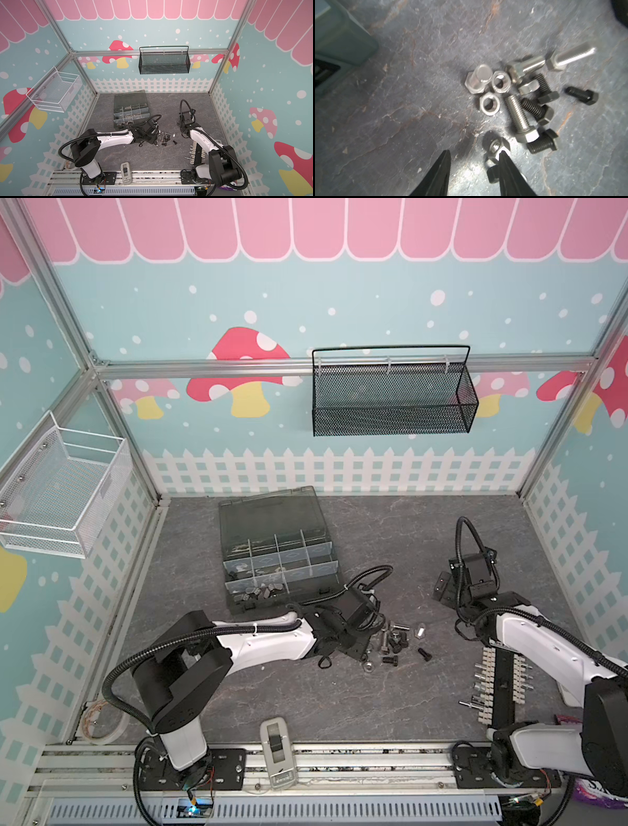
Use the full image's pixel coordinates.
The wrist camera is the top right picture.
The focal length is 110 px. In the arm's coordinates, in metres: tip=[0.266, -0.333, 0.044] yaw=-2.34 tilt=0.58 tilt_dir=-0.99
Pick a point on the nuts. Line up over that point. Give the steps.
Nuts: at (491, 113)
Going straight down, the gripper lands at: (467, 144)
Error right in the image ~ 0.025 m
Error up in the image ~ 0.034 m
Image right, in the arm's axes = (cos(yaw), sin(yaw)) = (cos(-2.34), sin(-2.34)) = (-0.696, -0.718)
Image up, in the arm's axes = (-sin(yaw), cos(yaw)) = (0.718, -0.696)
Move = error right * image right + error up * image up = 0.025 * (-0.696, -0.718) + 0.034 * (0.718, -0.696) = (0.007, -0.042) m
New position = tip + move = (0.266, -0.333) + (0.007, -0.042) = (0.273, -0.375) m
Length of the move = sqrt(0.007**2 + (-0.042)**2) = 0.043 m
Lined up already (within 0.02 m)? 0.043 >= 0.02, so no
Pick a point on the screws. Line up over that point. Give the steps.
Screws: at (517, 113)
Going straight down, the gripper lands at: (467, 144)
Error right in the image ~ 0.054 m
Error up in the image ~ 0.033 m
Image right, in the arm's axes = (cos(yaw), sin(yaw)) = (cos(-2.34), sin(-2.34)) = (-0.696, -0.718)
Image up, in the arm's axes = (-sin(yaw), cos(yaw)) = (0.718, -0.696)
Move = error right * image right + error up * image up = 0.054 * (-0.696, -0.718) + 0.033 * (0.718, -0.696) = (-0.014, -0.062) m
New position = tip + move = (0.266, -0.333) + (-0.014, -0.062) = (0.252, -0.395) m
Length of the move = sqrt((-0.014)**2 + (-0.062)**2) = 0.064 m
Lined up already (within 0.02 m)? 0.064 >= 0.02, so no
